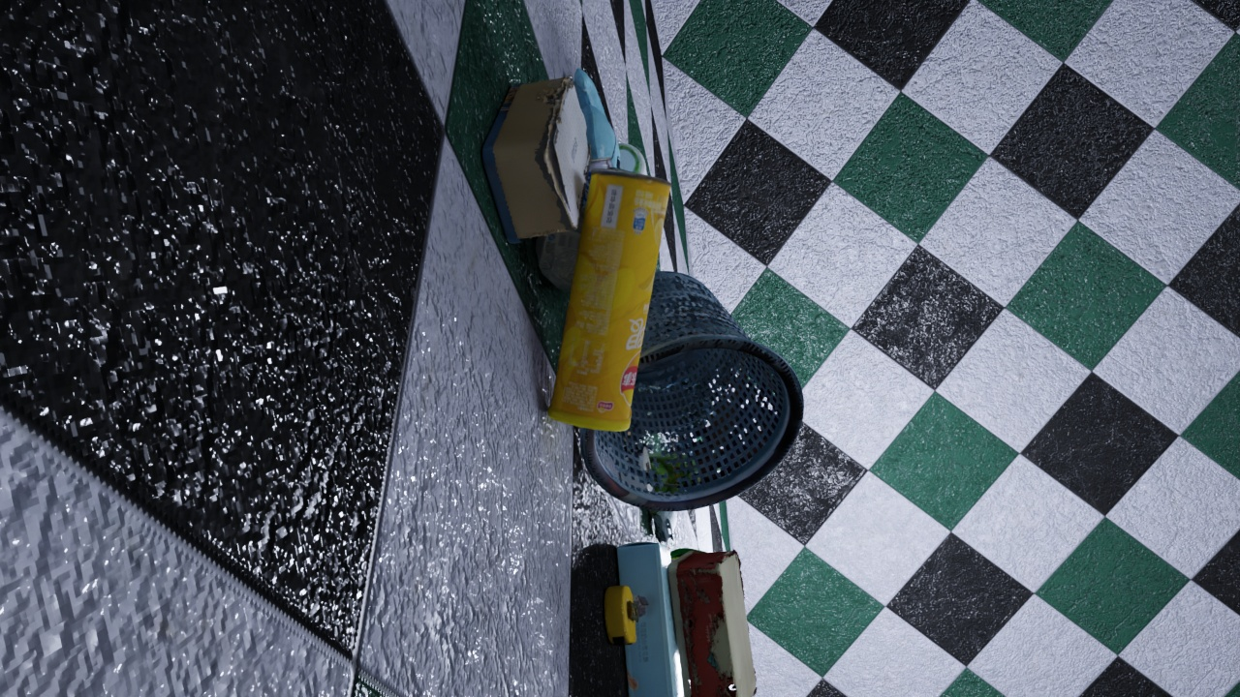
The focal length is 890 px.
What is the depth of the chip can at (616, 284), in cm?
75.0
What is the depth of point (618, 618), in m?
0.883
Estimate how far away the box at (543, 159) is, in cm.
74.4
